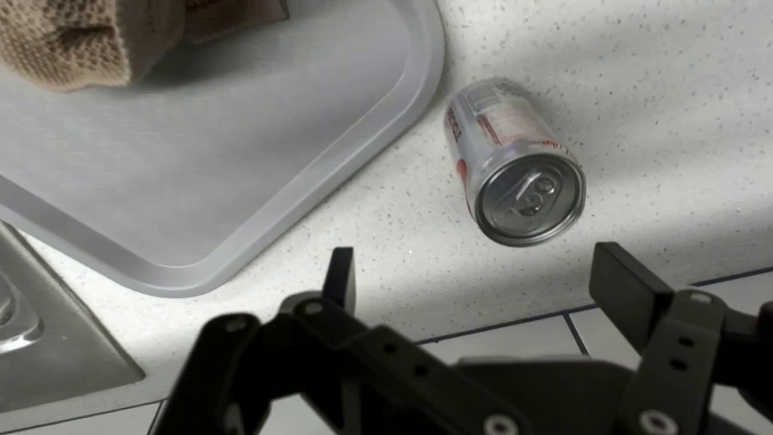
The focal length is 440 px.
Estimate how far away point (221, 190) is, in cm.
31.2
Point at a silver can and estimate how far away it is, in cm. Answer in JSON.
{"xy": [506, 156], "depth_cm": 20.1}
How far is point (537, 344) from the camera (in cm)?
38.8
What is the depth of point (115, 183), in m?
0.305
